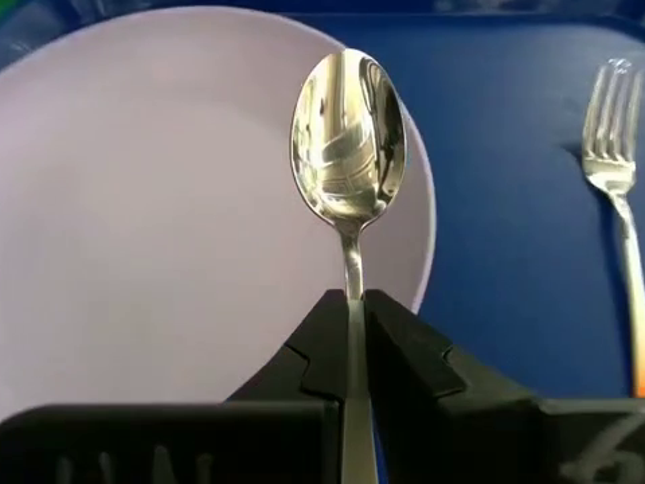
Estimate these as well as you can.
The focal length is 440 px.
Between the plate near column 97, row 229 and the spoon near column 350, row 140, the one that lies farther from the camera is the plate.
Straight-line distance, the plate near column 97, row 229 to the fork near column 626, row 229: 259 mm.
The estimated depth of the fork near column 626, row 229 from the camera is 207 mm.
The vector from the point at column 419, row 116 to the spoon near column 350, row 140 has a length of 140 mm.
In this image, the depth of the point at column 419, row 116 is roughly 245 mm.
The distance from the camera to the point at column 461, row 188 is 224 mm.
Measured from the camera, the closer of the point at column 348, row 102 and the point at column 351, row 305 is the point at column 351, row 305.
